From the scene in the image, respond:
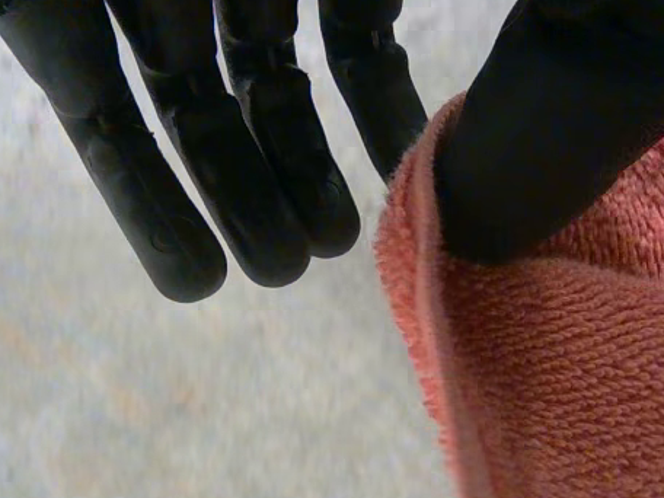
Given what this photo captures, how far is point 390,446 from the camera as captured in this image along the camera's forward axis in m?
0.680

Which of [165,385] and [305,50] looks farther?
[305,50]

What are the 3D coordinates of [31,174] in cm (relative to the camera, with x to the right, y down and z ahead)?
(-36.0, -8.9, 69.3)

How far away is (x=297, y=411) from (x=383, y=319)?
155 millimetres

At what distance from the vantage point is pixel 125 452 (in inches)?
25.20

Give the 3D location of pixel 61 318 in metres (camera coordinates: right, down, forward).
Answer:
(-0.314, 0.081, 0.663)

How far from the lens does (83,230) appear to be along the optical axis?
27.04 inches

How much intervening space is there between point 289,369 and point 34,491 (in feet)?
1.031

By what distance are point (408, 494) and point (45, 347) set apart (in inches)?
18.16

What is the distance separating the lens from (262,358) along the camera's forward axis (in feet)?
2.240

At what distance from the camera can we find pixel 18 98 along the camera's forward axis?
0.710 m

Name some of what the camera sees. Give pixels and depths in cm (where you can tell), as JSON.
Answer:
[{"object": "grey speckled wall", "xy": [92, 434], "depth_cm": 64.0}, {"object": "orange terry towel", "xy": [629, 420]}]

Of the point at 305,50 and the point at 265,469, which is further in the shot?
the point at 305,50

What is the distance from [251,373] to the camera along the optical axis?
2.222ft

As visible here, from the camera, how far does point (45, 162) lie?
698 millimetres

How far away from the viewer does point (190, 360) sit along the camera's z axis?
671 millimetres

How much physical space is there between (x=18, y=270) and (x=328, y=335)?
1.221ft
